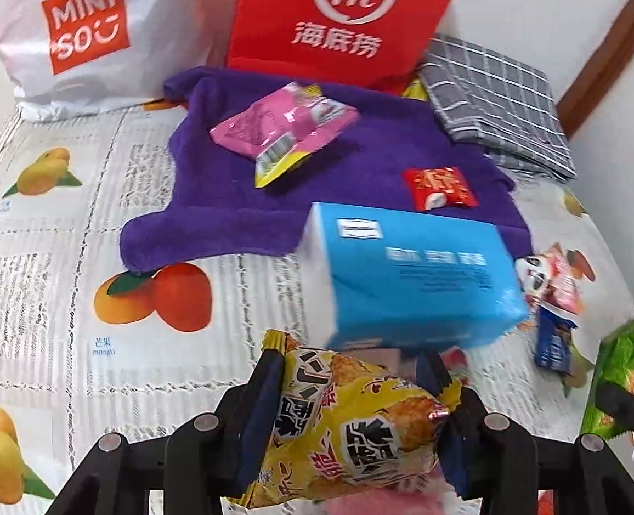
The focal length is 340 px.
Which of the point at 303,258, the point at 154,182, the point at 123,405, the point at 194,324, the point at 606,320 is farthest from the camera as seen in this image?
the point at 606,320

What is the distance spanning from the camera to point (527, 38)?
0.428 m

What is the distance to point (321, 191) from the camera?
0.292m

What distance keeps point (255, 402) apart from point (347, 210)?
5.89 inches

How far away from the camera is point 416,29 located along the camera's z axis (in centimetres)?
30.8

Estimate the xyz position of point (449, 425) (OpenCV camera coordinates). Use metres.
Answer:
(0.033, 0.043, 0.073)

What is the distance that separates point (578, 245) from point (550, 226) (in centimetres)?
6.4

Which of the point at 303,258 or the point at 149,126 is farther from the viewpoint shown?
the point at 149,126

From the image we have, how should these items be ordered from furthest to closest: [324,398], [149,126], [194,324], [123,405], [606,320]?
[606,320] → [149,126] → [194,324] → [123,405] → [324,398]

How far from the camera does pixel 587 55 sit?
44.1 centimetres

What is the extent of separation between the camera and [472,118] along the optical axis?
0.350 metres

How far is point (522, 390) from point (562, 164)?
416mm

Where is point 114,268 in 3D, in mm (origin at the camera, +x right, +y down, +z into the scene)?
(-142, 6, 205)

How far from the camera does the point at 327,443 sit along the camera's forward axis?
0.083 metres

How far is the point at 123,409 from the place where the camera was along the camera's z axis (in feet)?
0.522

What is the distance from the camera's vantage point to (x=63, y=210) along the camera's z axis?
216 millimetres

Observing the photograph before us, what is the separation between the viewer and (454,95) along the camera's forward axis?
0.365m

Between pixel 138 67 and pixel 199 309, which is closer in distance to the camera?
pixel 199 309

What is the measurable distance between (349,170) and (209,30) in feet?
0.749

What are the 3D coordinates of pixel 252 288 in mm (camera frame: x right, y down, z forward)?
(-45, 21, 228)

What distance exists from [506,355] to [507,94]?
1.478 ft

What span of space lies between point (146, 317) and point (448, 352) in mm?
207

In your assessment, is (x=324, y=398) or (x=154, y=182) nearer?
(x=324, y=398)
